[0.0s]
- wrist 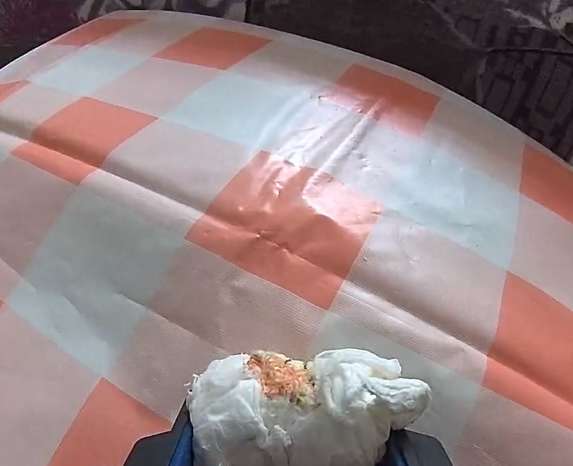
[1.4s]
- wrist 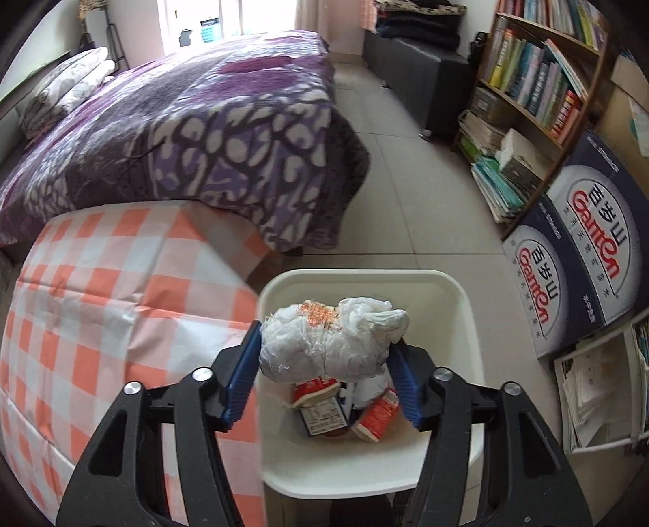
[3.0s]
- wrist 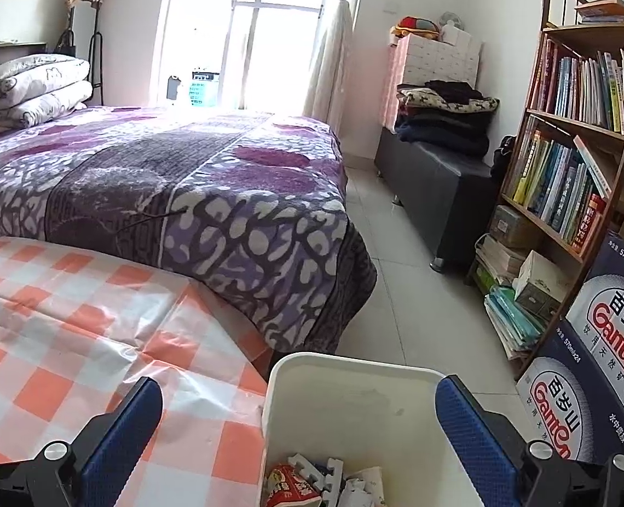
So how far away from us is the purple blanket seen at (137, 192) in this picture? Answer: About 49.2 cm
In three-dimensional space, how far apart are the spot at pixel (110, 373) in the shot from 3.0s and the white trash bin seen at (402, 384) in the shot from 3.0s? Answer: About 32.8 cm
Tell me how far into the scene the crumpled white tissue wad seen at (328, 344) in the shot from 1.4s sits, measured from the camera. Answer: About 8.8 cm
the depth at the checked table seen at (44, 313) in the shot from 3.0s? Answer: About 31.3 cm
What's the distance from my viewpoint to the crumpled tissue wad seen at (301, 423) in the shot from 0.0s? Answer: About 8.6 cm
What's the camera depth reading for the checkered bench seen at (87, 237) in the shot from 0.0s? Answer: About 14.8 cm
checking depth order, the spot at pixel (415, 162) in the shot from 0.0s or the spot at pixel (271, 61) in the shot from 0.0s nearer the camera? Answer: The spot at pixel (415, 162) in the shot from 0.0s
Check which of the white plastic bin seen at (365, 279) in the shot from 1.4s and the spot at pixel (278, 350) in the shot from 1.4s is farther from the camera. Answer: The white plastic bin seen at (365, 279) in the shot from 1.4s
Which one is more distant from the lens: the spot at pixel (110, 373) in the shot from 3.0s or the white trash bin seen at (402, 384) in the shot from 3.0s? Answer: The white trash bin seen at (402, 384) in the shot from 3.0s
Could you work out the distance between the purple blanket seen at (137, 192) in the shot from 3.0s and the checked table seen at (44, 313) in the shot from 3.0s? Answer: About 25.0 cm
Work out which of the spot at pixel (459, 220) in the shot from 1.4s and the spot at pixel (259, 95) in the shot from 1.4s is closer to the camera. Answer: The spot at pixel (259, 95) in the shot from 1.4s
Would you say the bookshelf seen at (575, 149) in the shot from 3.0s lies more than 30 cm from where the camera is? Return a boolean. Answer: True
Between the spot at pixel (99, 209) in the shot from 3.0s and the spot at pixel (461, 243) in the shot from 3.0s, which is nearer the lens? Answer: The spot at pixel (99, 209) in the shot from 3.0s
